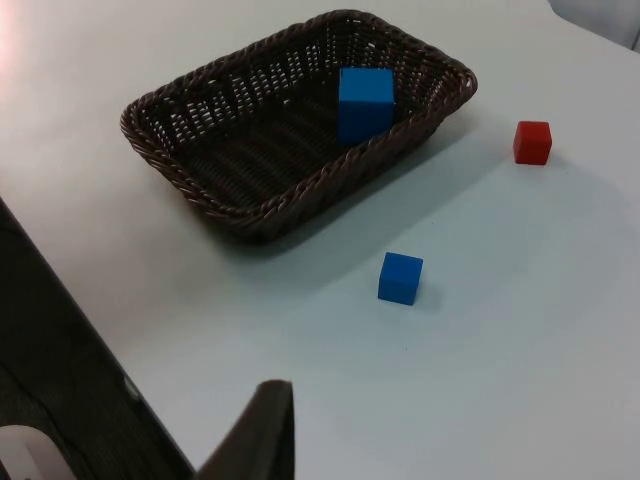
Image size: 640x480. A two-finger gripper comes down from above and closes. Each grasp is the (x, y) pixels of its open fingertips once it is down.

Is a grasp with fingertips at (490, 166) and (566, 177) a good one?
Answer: No

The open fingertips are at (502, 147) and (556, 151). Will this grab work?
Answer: Yes

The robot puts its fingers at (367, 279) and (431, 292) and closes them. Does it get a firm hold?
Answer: Yes

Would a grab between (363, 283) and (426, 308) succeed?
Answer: Yes

